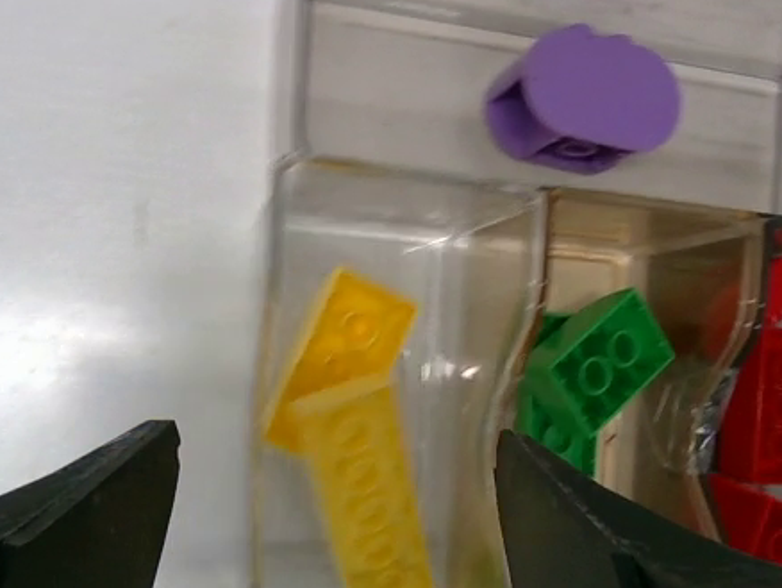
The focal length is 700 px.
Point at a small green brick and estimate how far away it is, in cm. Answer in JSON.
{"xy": [607, 351], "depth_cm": 24.6}
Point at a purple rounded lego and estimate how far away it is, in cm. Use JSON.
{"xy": [588, 99], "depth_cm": 24.1}
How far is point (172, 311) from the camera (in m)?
0.242
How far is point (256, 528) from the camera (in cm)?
25.1
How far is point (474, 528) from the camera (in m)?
0.249
